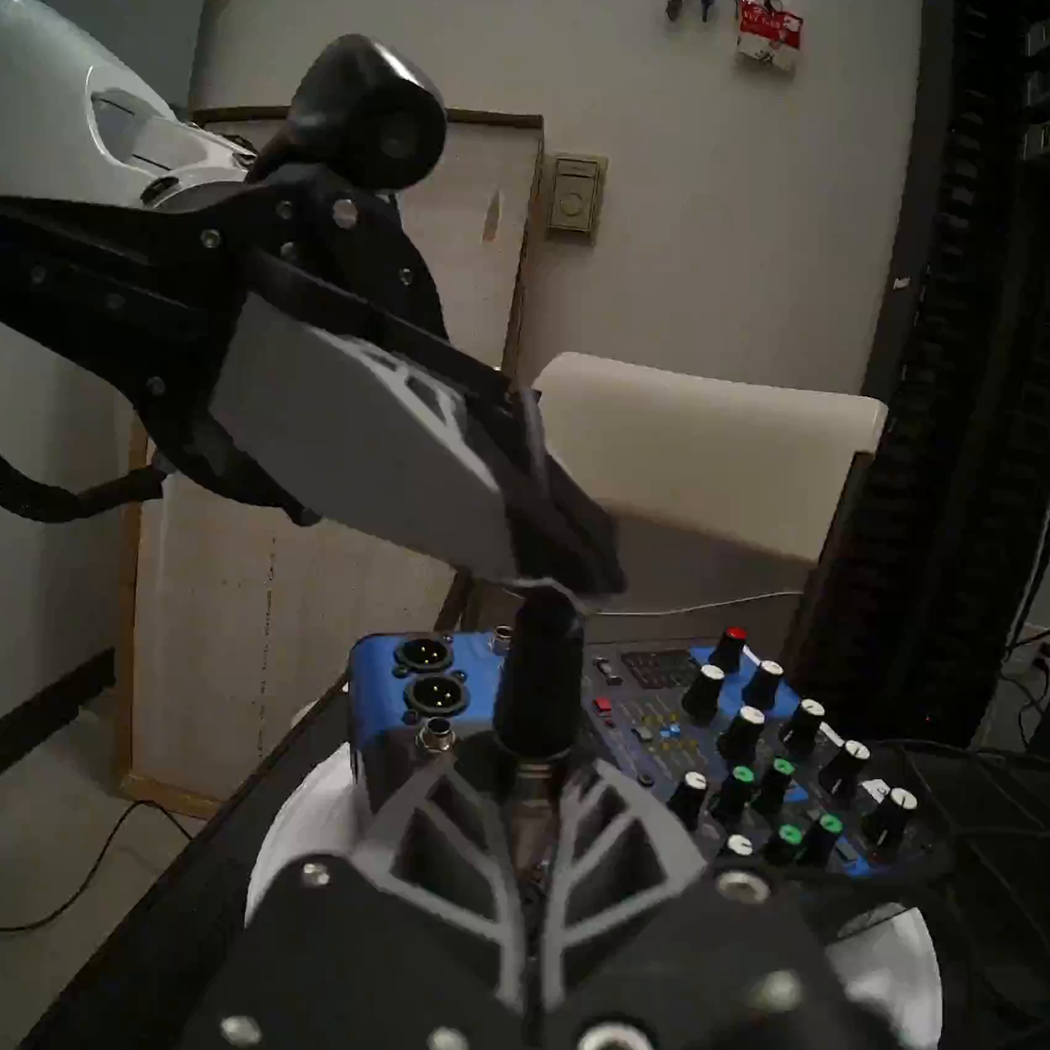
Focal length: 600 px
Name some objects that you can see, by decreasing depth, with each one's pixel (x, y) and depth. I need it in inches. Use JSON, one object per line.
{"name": "wood framed board", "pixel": [236, 618], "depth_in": 40.1}
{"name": "beige wall switch", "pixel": [577, 188], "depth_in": 36.3}
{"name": "white chair", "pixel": [724, 498], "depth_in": 29.9}
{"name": "blue audio mixer", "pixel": [716, 731], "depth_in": 9.0}

